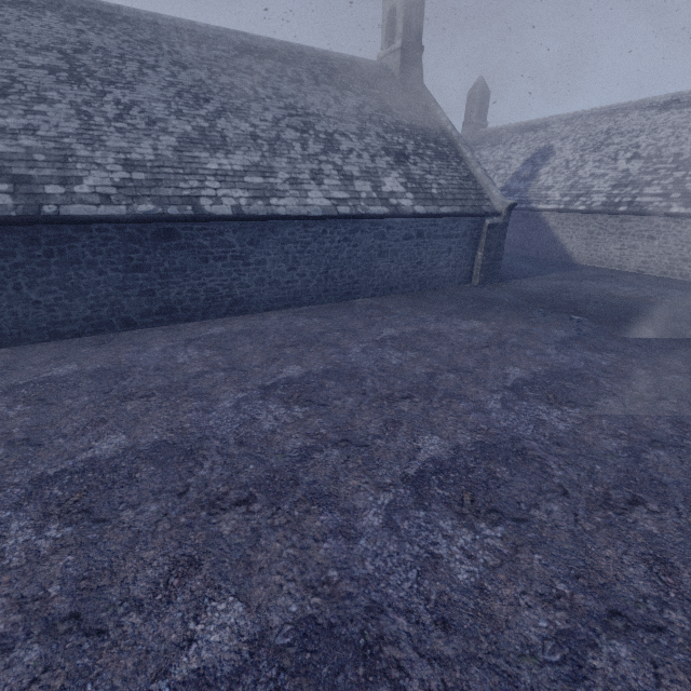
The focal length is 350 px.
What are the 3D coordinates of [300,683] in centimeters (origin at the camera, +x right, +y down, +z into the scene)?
(-33, 253, 258)

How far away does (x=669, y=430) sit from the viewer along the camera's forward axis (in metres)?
5.50

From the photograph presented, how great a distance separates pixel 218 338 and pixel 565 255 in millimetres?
20744

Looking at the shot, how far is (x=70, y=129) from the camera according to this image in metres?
8.70

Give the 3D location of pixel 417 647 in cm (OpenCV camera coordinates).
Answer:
(58, 245, 280)

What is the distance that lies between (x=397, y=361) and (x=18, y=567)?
21.0ft

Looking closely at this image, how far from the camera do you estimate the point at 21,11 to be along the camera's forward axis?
1014 cm

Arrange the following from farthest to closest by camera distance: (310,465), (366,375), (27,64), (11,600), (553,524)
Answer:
1. (27,64)
2. (366,375)
3. (310,465)
4. (553,524)
5. (11,600)

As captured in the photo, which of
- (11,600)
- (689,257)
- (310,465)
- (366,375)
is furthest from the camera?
(689,257)

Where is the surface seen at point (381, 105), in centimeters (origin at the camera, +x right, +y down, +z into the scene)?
(151, -1001, 1439)

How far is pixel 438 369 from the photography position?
735 centimetres

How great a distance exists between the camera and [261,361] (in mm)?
7633

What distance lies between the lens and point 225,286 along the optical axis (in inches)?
395

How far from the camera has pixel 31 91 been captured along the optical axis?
29.0 feet

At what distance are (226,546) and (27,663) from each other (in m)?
1.57

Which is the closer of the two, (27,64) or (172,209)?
(172,209)

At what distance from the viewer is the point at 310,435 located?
5.27 metres

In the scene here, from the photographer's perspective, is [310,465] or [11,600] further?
[310,465]

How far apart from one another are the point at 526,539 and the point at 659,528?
1.56 metres

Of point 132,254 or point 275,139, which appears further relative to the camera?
point 275,139

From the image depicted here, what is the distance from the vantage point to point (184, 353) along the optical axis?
7.95 metres

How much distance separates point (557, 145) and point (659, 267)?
39.2ft

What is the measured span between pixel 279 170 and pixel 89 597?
10762 millimetres
